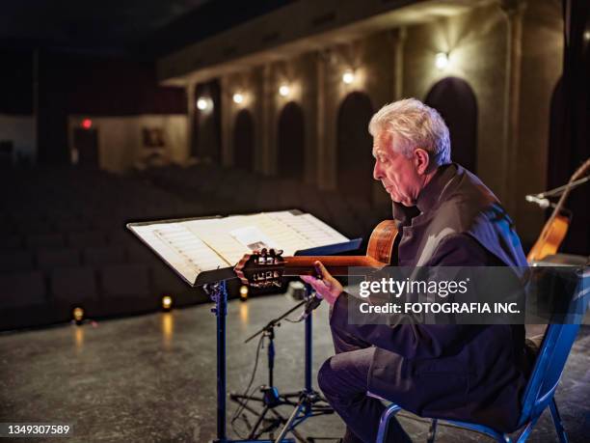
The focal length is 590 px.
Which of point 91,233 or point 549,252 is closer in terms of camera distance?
point 549,252

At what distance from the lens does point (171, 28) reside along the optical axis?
1714cm

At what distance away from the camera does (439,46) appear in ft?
28.8

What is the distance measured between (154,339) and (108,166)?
15.8m

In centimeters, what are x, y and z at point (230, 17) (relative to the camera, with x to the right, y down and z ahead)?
(-149, -474, 1383)

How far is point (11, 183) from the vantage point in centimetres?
980

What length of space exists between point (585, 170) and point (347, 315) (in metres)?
4.32

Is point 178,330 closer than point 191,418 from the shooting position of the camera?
No

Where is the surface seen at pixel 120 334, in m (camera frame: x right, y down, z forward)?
(-1.20, 0.77, 4.06)

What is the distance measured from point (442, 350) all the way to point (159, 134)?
18152 mm

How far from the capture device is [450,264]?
4.74ft

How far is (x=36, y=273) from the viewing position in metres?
4.50

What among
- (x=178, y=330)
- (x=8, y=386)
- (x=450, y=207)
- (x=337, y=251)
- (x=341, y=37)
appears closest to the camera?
(x=450, y=207)

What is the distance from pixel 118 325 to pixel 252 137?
10753 mm

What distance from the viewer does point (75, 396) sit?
3.00m

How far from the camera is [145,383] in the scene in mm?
3176

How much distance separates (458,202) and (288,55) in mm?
11393

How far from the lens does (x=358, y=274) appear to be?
1.90m

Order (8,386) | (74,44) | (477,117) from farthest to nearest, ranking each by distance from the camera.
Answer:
(74,44)
(477,117)
(8,386)

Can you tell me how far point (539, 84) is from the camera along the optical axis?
24.1ft

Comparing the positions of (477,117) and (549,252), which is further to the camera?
(477,117)

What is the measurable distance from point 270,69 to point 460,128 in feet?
20.3

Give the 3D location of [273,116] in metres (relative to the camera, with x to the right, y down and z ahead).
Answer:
(-0.50, -2.42, 13.64)
